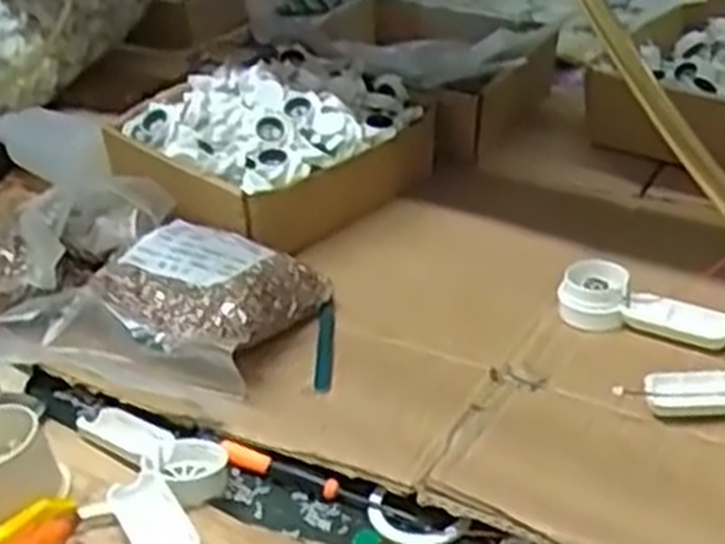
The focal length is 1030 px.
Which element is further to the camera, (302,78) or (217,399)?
(302,78)

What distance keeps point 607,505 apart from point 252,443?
0.662ft

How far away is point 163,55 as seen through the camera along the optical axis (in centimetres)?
116.6

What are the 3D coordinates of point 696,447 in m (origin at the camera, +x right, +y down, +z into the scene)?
(0.183, 0.096, 0.569)

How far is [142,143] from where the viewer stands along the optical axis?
79.9 cm

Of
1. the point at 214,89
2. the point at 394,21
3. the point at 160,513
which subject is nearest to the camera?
the point at 160,513

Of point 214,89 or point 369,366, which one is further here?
point 214,89

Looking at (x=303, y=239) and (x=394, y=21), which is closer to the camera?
(x=303, y=239)

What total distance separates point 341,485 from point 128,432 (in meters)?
0.151

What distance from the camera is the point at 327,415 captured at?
2.019 feet

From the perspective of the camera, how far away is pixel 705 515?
528mm

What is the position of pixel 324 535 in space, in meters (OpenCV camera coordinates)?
(-0.021, 0.142, 0.556)

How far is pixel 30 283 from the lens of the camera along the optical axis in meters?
0.688

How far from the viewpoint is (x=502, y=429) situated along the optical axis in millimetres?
589

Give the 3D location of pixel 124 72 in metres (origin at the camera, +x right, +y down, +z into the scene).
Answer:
(-0.261, -0.218, 1.129)

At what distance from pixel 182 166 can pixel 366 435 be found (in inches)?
10.67

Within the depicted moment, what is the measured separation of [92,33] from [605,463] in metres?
0.741

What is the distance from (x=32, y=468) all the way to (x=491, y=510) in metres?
0.253

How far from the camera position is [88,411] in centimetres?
66.8

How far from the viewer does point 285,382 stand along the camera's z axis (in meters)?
0.644

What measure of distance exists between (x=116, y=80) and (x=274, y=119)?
393 mm

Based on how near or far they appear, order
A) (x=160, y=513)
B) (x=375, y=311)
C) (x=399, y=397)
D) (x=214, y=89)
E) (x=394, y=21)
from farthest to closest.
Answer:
1. (x=394, y=21)
2. (x=214, y=89)
3. (x=375, y=311)
4. (x=399, y=397)
5. (x=160, y=513)

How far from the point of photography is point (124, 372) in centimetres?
65.0
